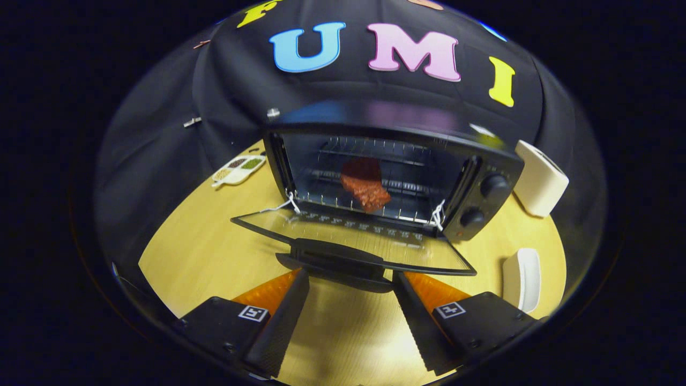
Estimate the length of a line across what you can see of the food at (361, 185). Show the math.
Physical size ≈ 5.1 cm
Opposite edges: (347, 191), (380, 179)
Size in pixels = sqrt((380 - 347)^2 + (191 - 179)^2) = 35 px
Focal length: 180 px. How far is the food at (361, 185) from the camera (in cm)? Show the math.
Distance = focal length * physical size / size in pixels = 180 * 5.1 / 35 = 26.2 cm
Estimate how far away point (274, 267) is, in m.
0.222
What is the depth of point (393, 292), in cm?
18.7
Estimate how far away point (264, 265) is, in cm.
22.4
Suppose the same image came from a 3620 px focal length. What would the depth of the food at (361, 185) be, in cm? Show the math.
Distance = focal length * physical size / size in pixels = 3620 * 5.1 / 35 = 527.5 cm
